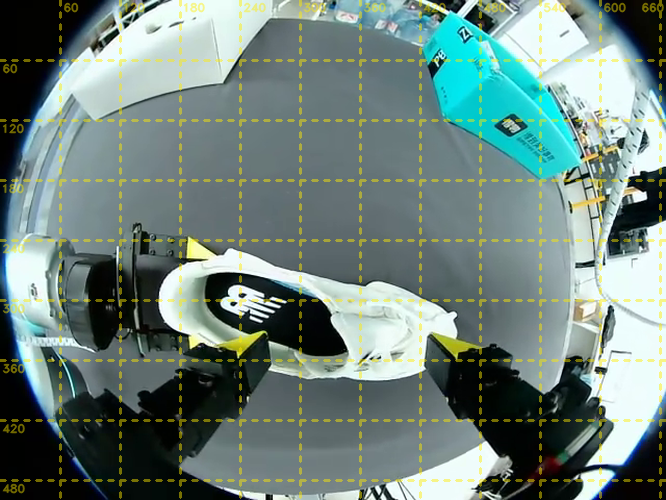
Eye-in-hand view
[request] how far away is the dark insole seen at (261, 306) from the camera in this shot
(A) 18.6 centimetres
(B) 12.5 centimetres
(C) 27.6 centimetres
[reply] A
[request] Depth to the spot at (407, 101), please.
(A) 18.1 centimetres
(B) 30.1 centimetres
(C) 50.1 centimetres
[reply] B
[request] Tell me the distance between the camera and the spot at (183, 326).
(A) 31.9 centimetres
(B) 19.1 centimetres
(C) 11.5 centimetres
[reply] C
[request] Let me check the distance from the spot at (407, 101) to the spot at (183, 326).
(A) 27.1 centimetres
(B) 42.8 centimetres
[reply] B
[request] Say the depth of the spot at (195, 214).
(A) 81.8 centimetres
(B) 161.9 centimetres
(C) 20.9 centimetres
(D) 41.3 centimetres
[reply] C
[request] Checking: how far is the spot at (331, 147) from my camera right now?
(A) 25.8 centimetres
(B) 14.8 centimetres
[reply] A
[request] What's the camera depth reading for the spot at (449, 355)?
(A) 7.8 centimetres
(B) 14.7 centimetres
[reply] A
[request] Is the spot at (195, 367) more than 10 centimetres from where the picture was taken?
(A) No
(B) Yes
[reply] A
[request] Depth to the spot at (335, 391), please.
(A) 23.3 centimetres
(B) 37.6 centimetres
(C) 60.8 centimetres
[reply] A
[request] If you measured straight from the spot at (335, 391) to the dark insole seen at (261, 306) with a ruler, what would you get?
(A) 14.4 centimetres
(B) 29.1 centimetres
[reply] A
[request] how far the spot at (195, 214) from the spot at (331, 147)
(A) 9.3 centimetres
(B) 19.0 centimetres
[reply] B
